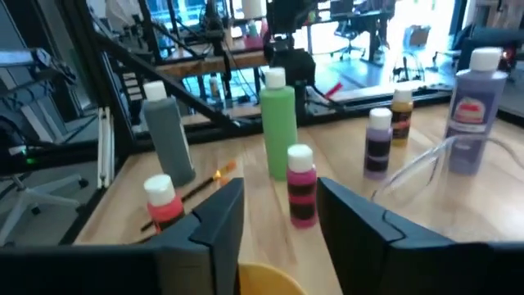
- If an ultrasonic sensor beside the lens pinged both, which echo would return first: the grey bottle @ (168,136) or the red bottle @ (161,201)?
= the red bottle
- Would the centre of the photo get closer to the red bottle @ (161,201) if the red bottle @ (161,201) were nudged slightly leftward?
= no
- If you faced the camera, which of your ears, right or left, would be farther from the grey bottle @ (168,136)?
= left
- Which way would a fan aimed from the green bottle @ (278,123) at the red bottle @ (161,201) push the air, left or right as seen by the camera?
= left
- Suppose something hits the green bottle @ (278,123) on the side opposite the grey bottle @ (168,136). Does the green bottle @ (278,123) move left or right in the image?
= left
